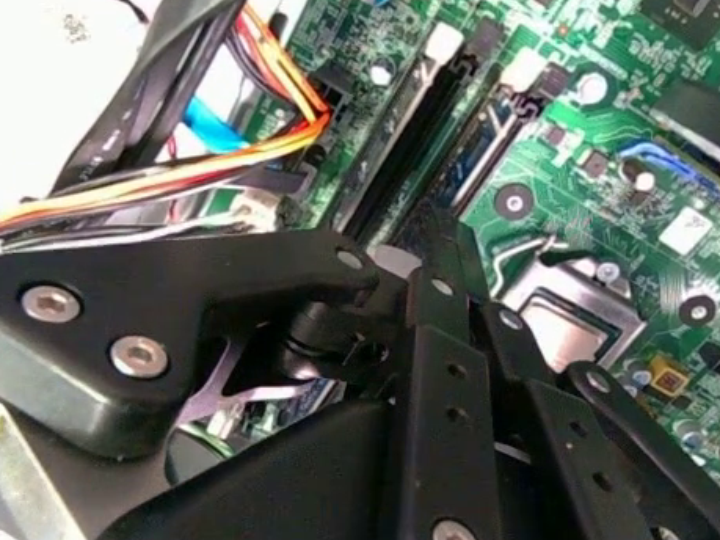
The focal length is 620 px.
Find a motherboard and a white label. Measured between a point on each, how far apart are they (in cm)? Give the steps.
Motherboard: pixel (683, 278), depth ≈ 20.1 cm
White label: pixel (690, 226), depth ≈ 19.2 cm
Difference across the image ≈ 1.6 cm
Depth difference = 20.1 − 19.2 = 0.9 cm
Total distance = √(difference across the image² + depth difference²) = √(1.6² + 0.9²) = 1.8 cm
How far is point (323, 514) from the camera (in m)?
0.070
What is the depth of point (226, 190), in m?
0.170
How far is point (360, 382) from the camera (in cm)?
11.8
